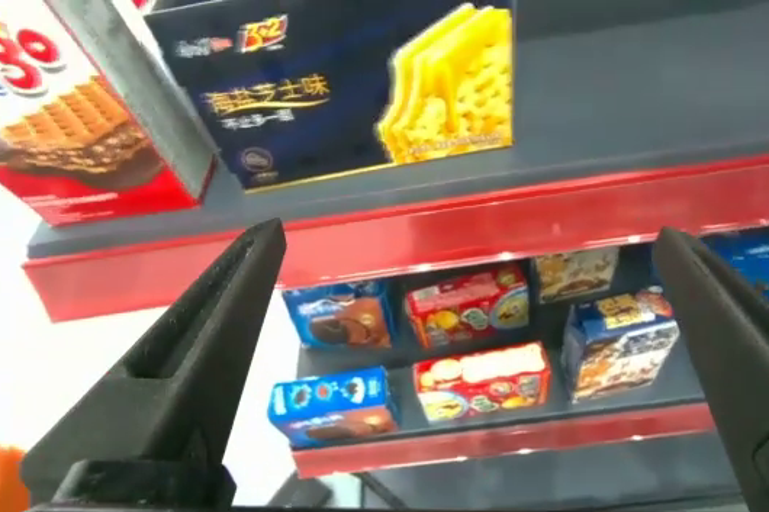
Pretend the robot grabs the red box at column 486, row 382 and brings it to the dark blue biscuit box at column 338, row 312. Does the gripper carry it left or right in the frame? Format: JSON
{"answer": "left"}
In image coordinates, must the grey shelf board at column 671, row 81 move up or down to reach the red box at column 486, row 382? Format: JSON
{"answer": "down"}
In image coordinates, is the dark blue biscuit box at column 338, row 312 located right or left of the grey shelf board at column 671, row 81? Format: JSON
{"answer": "left"}
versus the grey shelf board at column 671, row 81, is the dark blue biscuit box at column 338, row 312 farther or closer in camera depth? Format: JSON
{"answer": "farther"}
